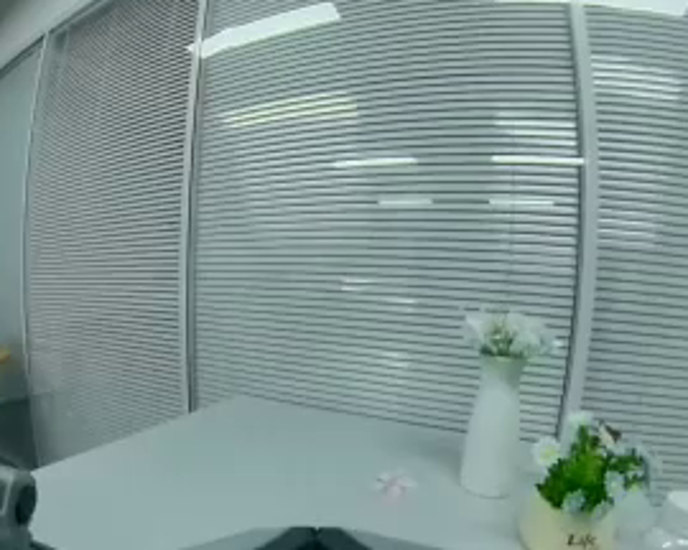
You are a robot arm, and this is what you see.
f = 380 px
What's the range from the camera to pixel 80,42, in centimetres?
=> 147.2 centimetres
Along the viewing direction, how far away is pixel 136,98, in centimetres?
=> 130.0 centimetres
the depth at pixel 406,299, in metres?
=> 0.951 metres
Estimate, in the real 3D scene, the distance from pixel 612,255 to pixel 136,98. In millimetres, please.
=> 1595 millimetres
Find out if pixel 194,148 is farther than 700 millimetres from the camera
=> yes
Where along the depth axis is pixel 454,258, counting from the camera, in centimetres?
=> 91.7 centimetres
